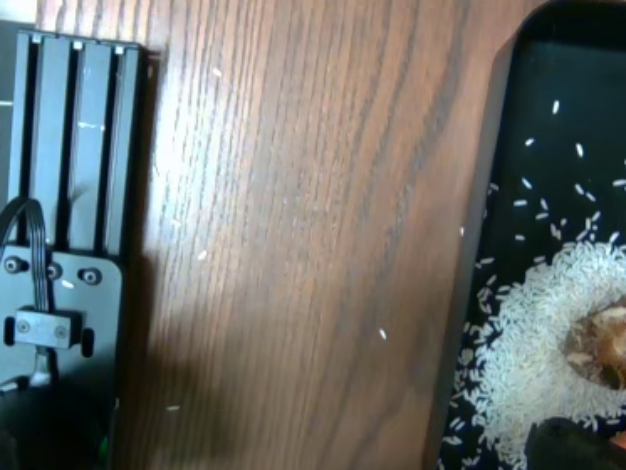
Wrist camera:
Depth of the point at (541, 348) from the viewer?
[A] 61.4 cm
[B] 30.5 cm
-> [B]
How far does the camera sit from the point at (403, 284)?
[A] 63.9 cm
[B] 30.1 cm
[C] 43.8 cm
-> [B]
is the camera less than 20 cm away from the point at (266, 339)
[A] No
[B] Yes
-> [A]
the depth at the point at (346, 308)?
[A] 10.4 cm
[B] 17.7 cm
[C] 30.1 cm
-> [C]
